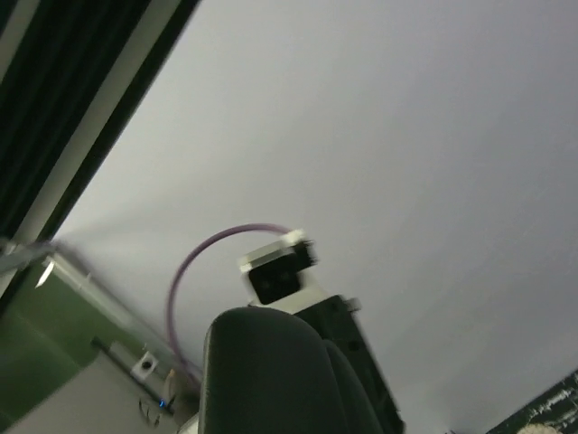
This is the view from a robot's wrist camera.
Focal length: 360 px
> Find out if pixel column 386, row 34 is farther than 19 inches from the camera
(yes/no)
no
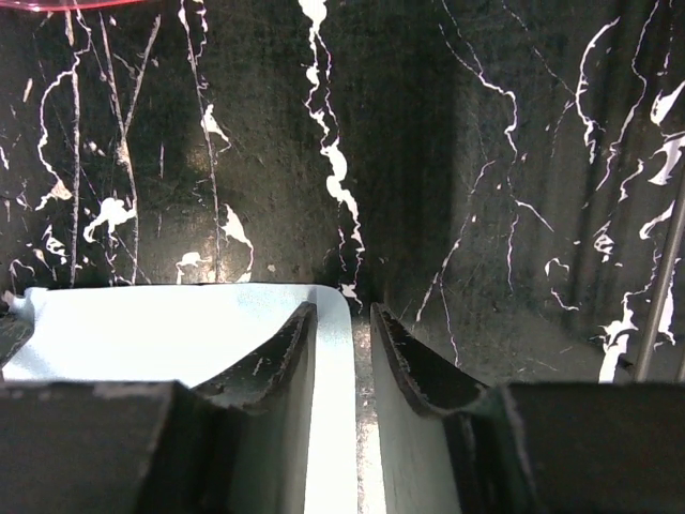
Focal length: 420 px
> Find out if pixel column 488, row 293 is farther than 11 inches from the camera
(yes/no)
no
